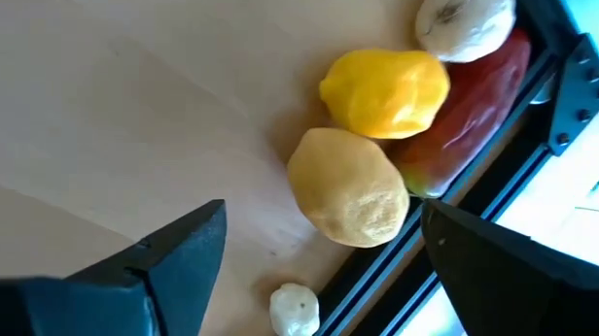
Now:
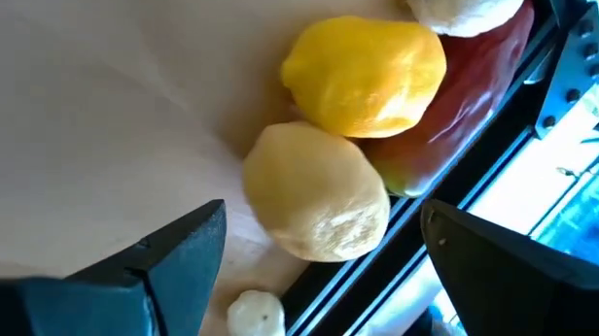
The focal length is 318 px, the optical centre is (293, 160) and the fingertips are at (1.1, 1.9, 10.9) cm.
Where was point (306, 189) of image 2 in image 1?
[337, 175]
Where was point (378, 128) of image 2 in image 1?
[395, 130]
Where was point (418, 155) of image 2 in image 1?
[434, 160]
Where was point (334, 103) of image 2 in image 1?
[358, 109]
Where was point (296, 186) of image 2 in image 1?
[330, 173]
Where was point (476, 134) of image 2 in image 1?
[488, 145]
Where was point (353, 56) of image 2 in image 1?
[372, 75]
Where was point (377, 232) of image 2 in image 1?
[397, 217]
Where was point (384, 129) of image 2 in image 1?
[400, 131]
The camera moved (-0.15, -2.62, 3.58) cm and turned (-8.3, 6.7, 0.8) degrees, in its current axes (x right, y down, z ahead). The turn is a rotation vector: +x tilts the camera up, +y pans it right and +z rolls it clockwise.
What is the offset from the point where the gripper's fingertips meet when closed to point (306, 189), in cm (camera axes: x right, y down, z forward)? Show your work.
In image 1: (337, 175)
Lens distortion: small
Without the rotation = (337, 175) rotated by (8.3, -6.7, -0.8) degrees = (299, 128)
Parallax in y = 128 - 189 = -61 px
Pixels from centre = 128 - 160 = -32 px
Depth = (focal length * move down - pixels from centre * move ahead) / parallax = (318 * (-2.62) - (-32) * 3.58) / (-61) = (-833.16 - (-114.56)) / (-61) = -718.6 / (-61) = 11.8 cm
Right of the camera = (x - centre x) * depth / focal length = (306 - 293) * 11.8 / 318 = 0.5 cm
Down from the camera = (y - centre y) * depth / focal length = (189 - 160) * 11.8 / 318 = 1.1 cm
From the fingertips = (right, down, depth) - fingertips = (0.5, 1.1, 11.8) - (1.1, 1.9, 10.9) = (-0.6, -0.8, 0.9) cm
Is that point where the fingertips would close? maybe
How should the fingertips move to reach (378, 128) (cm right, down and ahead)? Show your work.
In image 1: (395, 130)
Lens distortion: small
Without the rotation = (395, 130) rotated by (8.3, -6.7, -0.8) degrees = (356, 83)
Parallax in y = 83 - 128 = -45 px
Pixels from centre = 83 - 160 = -77 px
Depth = (focal length * move down - pixels from centre * move ahead) / parallax = (318 * (-2.62) - (-77) * 3.58) / (-45) = (-833.16 - (-275.66)) / (-45) = -557.5 / (-45) = 12.4 cm
Right of the camera = (x - centre x) * depth / focal length = (378 - 293) * 12.4 / 318 = 3.3 cm
Down from the camera = (y - centre y) * depth / focal length = (128 - 160) * 12.4 / 318 = -1.2 cm
From the fingertips = (right, down, depth) - fingertips = (3.3, -1.2, 12.4) - (1.1, 1.9, 10.9) = (2.2, -3.1, 1.5) cm
Is that point where the fingertips would close? no
